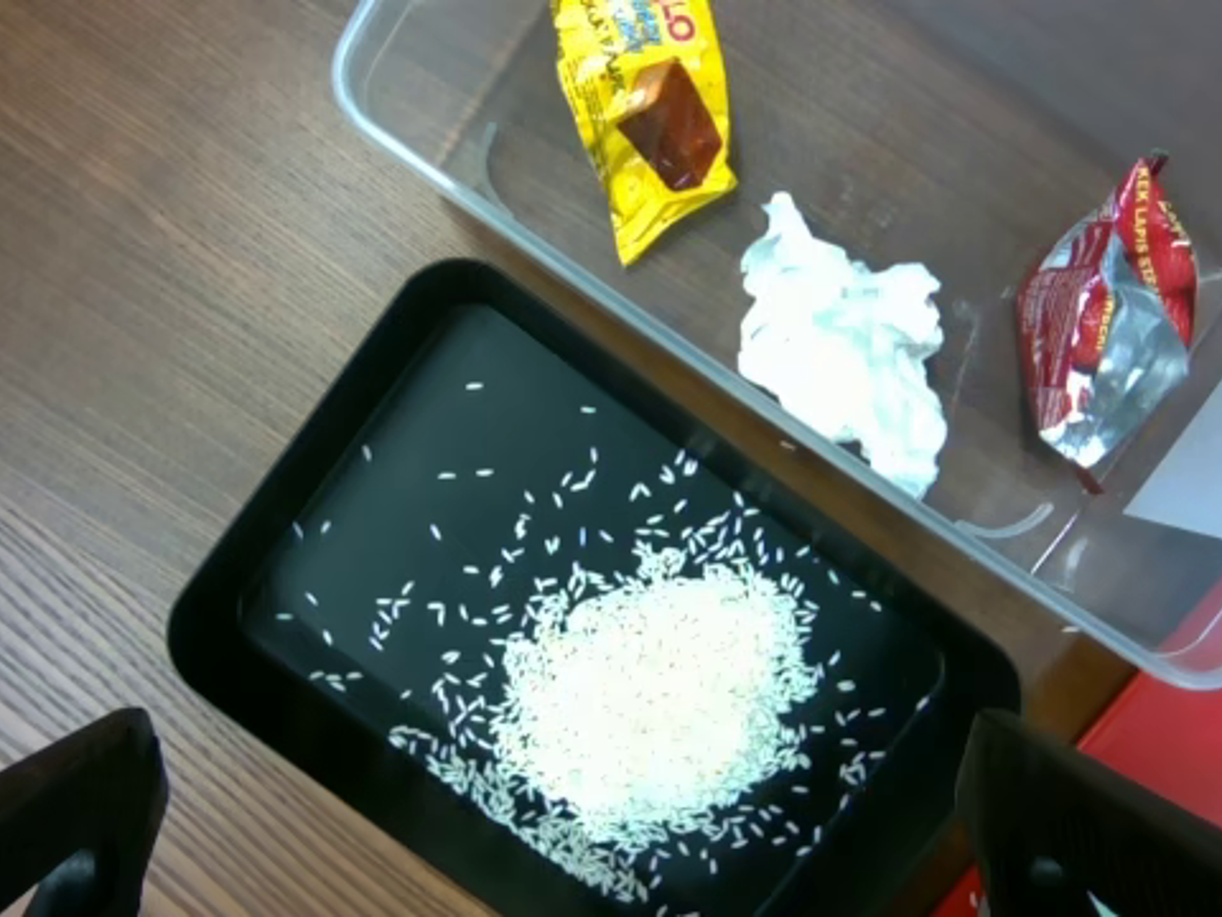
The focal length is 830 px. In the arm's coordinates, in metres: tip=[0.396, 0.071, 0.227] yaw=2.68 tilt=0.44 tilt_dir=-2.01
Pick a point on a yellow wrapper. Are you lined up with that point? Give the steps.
Yellow wrapper: pixel (622, 36)
Where the gripper would land: (572, 535)
Gap right in the image ≈ 0.015 m
Gap up in the image ≈ 0.170 m
Image right, in the arm's axes = (cos(yaw), sin(yaw)) = (cos(2.68), sin(2.68)) = (-0.895, 0.445)
Image up, in the arm's axes = (-sin(yaw), cos(yaw)) = (-0.445, -0.895)
Move = gap right · image right + gap up · image up = 0.015 · (-0.895, 0.445) + 0.170 · (-0.445, -0.895) = (-0.089, -0.145) m
Target = tip + move = (0.396, 0.071) + (-0.089, -0.145) = (0.307, -0.074) m
Distance to move = √((-0.089)² + (-0.145)²) = 0.170 m
Lined up (within 0.02 m)? 0.170 ≥ 0.02, so no
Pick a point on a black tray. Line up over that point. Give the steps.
Black tray: pixel (322, 551)
Where the gripper would land: (572, 535)
Gap right in the image ≈ -0.101 m
Gap up in the image ≈ -0.008 m
Image right, in the arm's axes = (cos(yaw), sin(yaw)) = (cos(2.68), sin(2.68)) = (-0.895, 0.445)
Image up, in the arm's axes = (-sin(yaw), cos(yaw)) = (-0.445, -0.895)
Move = gap right · image right + gap up · image up = -0.101 · (-0.895, 0.445) + (-0.008) · (-0.445, -0.895) = (0.094, -0.038) m
Target = tip + move = (0.396, 0.071) + (0.094, -0.038) = (0.490, 0.033) m
Distance to move = √(0.094² + (-0.038)²) = 0.101 m
Lined up before the move (within 0.02 m)? 0.101 ≥ 0.02, so no
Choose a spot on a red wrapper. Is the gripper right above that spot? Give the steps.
Red wrapper: pixel (1108, 294)
Where the gripper would land: (572, 535)
Gap right in the image ≈ 0.181 m
Gap up in the image ≈ 0.089 m
Image right, in the arm's axes = (cos(yaw), sin(yaw)) = (cos(2.68), sin(2.68)) = (-0.895, 0.445)
Image up, in the arm's axes = (-sin(yaw), cos(yaw)) = (-0.445, -0.895)
Move = gap right · image right + gap up · image up = 0.181 · (-0.895, 0.445) + 0.089 · (-0.445, -0.895) = (-0.202, 0.001) m
Target = tip + move = (0.396, 0.071) + (-0.202, 0.001) = (0.194, 0.072) m
Distance to move = √((-0.202)² + 0.001²) = 0.202 m
Lined up (within 0.02 m)? 0.202 ≥ 0.02, so no
